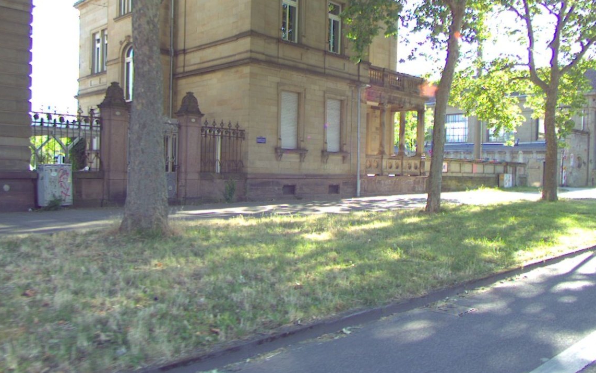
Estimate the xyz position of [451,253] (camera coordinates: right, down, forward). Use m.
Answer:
(2.51, 1.05, 8.92)

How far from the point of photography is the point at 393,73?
24.4m

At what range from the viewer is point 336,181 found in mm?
21205

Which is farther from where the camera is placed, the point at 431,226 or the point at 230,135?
the point at 230,135

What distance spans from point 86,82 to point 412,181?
1732cm

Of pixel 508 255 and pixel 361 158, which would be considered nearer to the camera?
pixel 508 255

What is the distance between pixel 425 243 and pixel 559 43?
56.4 ft

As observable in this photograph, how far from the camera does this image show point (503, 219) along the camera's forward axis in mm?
13946

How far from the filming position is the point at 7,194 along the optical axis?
11811 millimetres

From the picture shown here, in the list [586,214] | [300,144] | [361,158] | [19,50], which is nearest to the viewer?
[19,50]

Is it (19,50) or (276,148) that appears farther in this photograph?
(276,148)

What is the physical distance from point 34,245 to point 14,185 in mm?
5777

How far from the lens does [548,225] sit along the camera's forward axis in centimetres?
1334

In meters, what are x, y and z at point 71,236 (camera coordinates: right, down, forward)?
(-3.64, 0.78, 7.98)

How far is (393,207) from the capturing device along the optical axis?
16.1 metres

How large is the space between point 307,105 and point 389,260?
490 inches

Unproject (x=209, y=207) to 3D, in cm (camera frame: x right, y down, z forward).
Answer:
(-250, 58, 1436)

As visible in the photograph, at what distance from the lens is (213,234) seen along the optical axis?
8913 mm

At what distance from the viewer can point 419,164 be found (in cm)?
2618

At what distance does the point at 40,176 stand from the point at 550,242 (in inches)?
451

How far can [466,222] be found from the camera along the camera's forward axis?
13183 millimetres

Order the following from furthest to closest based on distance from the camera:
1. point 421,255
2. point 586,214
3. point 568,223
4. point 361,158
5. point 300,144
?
point 361,158
point 300,144
point 586,214
point 568,223
point 421,255

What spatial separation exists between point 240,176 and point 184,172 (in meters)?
2.35
